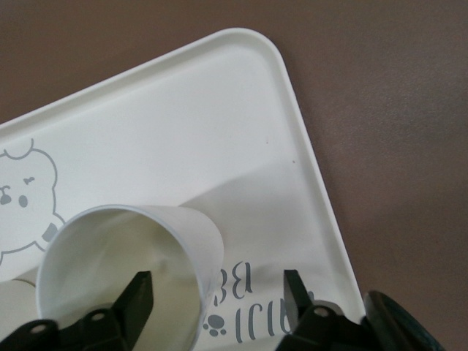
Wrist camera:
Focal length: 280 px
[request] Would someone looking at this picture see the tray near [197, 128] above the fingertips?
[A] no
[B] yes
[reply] B
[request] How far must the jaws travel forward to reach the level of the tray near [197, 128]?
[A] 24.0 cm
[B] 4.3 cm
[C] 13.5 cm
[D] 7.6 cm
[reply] B
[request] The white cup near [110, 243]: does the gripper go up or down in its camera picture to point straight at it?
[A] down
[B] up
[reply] B
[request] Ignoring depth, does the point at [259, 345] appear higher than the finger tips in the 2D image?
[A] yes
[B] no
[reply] B
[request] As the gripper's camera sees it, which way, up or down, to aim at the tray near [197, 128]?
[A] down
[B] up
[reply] B
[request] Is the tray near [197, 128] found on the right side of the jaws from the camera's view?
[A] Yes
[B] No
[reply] B
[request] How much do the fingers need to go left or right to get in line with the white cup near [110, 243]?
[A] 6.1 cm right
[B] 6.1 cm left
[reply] B
